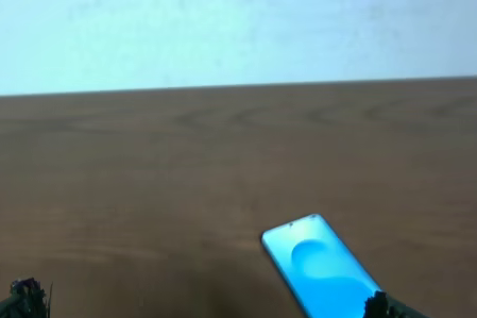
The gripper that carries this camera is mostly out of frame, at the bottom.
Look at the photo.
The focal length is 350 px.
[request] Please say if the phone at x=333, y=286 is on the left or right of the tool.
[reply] Right, that's it.
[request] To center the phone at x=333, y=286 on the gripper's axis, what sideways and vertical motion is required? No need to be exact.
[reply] Go 5 in right and 6 in down.
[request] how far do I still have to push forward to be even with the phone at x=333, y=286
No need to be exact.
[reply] 7 in in the pointing direction.
